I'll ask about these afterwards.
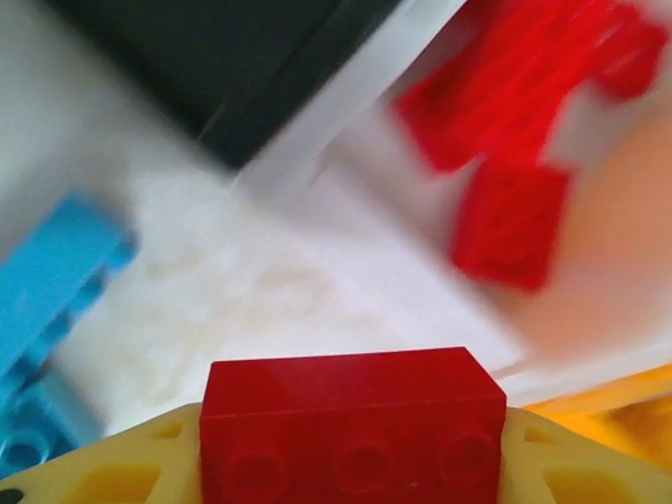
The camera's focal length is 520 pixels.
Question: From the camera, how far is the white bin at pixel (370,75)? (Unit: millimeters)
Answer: approx. 120 mm

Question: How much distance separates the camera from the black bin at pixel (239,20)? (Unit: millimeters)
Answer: approx. 137 mm

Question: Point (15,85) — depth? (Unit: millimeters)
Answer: approx. 167 mm

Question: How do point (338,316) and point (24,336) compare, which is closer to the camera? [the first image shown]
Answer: point (24,336)

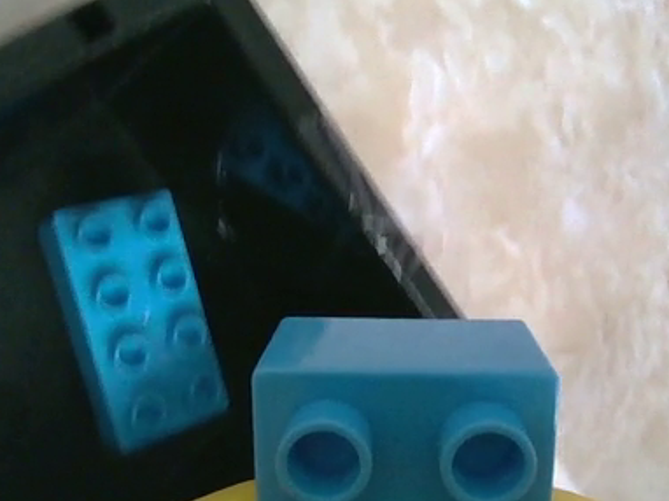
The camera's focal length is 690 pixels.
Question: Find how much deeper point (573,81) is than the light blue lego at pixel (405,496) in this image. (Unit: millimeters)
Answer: approx. 272 mm

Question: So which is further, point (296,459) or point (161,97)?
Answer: point (161,97)

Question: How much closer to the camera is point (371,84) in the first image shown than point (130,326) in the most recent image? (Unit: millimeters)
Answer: 65 mm

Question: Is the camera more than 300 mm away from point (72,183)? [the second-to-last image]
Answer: no

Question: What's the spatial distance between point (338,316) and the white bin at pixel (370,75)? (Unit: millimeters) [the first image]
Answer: approx. 104 mm

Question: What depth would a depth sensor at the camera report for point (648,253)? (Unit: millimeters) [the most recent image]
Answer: approx. 365 mm

